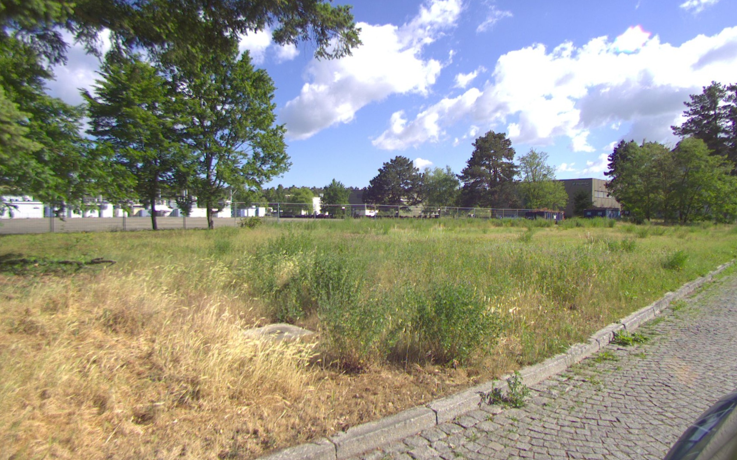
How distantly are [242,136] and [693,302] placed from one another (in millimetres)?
22702

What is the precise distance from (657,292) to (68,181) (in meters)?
11.3

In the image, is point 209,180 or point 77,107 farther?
point 209,180

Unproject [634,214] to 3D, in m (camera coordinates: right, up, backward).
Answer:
(31.20, 1.76, -50.33)

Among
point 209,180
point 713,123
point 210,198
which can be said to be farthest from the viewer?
point 713,123

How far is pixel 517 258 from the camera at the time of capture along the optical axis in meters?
9.22

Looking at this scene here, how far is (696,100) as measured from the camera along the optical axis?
64665mm

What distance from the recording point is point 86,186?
28.0 feet

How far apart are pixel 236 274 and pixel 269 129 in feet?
58.7

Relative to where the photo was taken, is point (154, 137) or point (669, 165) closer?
point (154, 137)

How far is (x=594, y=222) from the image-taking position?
41160 mm

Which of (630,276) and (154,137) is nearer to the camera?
(630,276)

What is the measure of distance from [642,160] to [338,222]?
136 feet

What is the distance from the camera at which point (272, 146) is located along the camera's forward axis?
988 inches

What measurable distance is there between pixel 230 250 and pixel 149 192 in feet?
39.2

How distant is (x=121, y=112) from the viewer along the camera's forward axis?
20.4m

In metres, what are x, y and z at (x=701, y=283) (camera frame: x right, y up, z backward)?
(7.41, -1.15, -9.64)

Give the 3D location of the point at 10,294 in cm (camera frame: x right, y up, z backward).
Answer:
(-436, -75, -515)

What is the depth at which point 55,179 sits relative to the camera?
716 centimetres

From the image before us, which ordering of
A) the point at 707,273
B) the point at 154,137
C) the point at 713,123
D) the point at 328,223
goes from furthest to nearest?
1. the point at 713,123
2. the point at 328,223
3. the point at 154,137
4. the point at 707,273

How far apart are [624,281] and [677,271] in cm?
292

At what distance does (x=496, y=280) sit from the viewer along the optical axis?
6.93m

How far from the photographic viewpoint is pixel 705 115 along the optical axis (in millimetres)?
62420
